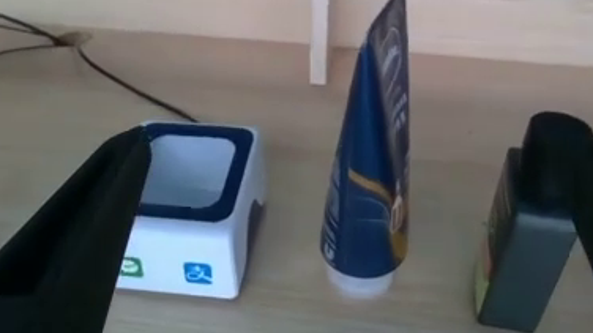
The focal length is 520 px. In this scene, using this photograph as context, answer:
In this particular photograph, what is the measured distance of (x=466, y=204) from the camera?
399 millimetres

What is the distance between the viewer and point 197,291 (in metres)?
0.328

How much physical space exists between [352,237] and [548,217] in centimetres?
10.1

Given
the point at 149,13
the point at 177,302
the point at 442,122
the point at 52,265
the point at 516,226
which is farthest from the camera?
the point at 149,13

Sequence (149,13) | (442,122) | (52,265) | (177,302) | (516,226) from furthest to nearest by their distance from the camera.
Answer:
1. (149,13)
2. (442,122)
3. (177,302)
4. (516,226)
5. (52,265)

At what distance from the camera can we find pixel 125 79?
570mm

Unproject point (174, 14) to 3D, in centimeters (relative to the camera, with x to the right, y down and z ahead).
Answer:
(-15.1, -18.8, 64.3)

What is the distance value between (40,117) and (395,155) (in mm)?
400

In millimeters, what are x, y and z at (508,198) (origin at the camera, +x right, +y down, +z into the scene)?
(115, 17, 275)

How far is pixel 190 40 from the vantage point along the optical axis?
64.3 centimetres

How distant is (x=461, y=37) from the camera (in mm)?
549

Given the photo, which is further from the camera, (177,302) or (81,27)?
(81,27)

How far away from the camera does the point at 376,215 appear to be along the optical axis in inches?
10.87

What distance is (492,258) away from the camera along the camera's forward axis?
28.9cm

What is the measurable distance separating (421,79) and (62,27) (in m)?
0.468

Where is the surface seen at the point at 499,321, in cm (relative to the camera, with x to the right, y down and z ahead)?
(12.2, 9.3, 30.6)

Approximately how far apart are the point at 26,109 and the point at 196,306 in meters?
0.326

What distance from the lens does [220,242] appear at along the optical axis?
1.022 ft

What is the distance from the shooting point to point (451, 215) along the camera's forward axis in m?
0.390

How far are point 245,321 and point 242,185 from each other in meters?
0.085

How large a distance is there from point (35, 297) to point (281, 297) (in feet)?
0.860

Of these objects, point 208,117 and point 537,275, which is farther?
point 208,117

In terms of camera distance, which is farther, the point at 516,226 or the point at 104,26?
the point at 104,26
